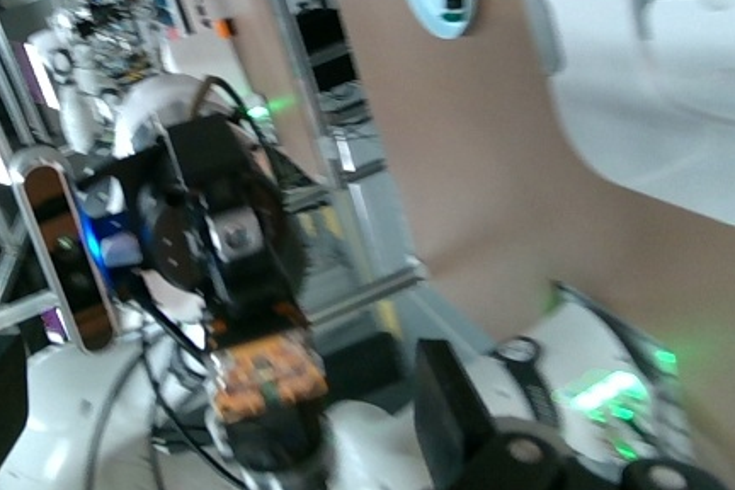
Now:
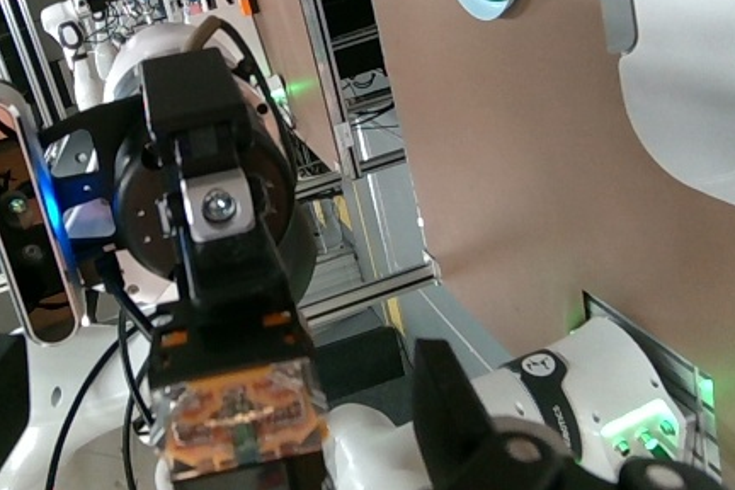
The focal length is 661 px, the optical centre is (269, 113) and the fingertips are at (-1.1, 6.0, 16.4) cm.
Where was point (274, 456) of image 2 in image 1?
[291, 402]
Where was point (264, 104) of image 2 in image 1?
[255, 143]
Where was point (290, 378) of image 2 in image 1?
[297, 347]
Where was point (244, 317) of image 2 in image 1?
[262, 310]
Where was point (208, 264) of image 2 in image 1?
[232, 276]
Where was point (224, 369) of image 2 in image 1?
[252, 342]
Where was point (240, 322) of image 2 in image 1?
[260, 313]
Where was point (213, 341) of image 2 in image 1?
[243, 326]
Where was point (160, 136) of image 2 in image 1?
[190, 187]
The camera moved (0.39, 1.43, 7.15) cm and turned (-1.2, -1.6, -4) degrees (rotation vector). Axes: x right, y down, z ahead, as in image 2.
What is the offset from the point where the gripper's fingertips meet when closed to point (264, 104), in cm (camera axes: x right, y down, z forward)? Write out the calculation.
In image 1: (255, 143)
Lens distortion: small
With the camera's turn undone = (255, 143) rotated by (1.2, 1.6, 4) degrees = (272, 129)
Parallax in y = 129 - 104 = 25 px
Pixels from centre = 129 - 113 = 16 px
Depth = (focal length * move down - pixels from centre * move ahead) / parallax = (661 * 1.43 - 16 * 7.15) / 25 = (945.23 - 114.4) / 25 = 830.83 / 25 = 33.2 cm
Right of the camera = (x - centre x) * depth / focal length = (264 - 269) * 33.2 / 661 = -0.3 cm
Down from the camera = (y - centre y) * depth / focal length = (104 - 113) * 33.2 / 661 = -0.5 cm
Offset = (right, down, depth) - fingertips = (-0.3, -0.5, 33.2) - (-1.1, 6.0, 16.4) = (0.8, -6.5, 16.8) cm
If I closed now, would that point be between the fingertips? no
